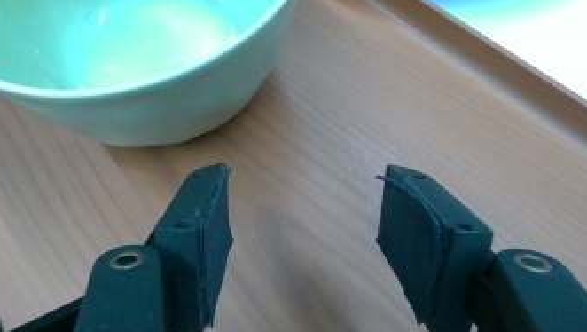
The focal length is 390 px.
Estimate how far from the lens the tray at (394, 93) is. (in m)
0.175 m

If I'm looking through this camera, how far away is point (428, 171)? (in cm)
15.9 cm

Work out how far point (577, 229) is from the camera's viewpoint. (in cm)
14.8 cm

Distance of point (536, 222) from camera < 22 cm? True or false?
true

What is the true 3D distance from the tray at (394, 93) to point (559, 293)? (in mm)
124 mm

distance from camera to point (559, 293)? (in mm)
63 mm

